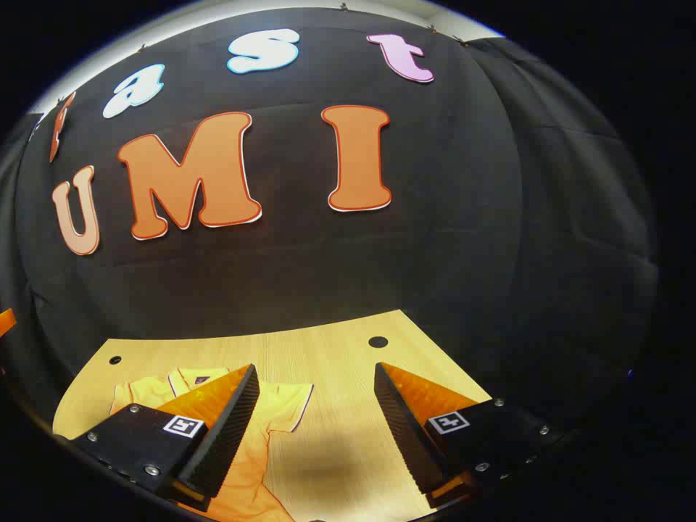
Looking at this photo, what's the depth of the surface at [320, 180]? I need it in mm. Reply in plain English. -> Seen from the camera, the surface at [320, 180] lies at a depth of 532mm.
The shirt: more than 600mm from the lens or not? (Y/N) -> N
More than 700mm between the camera and the surface at [327, 131]? (Y/N) -> N
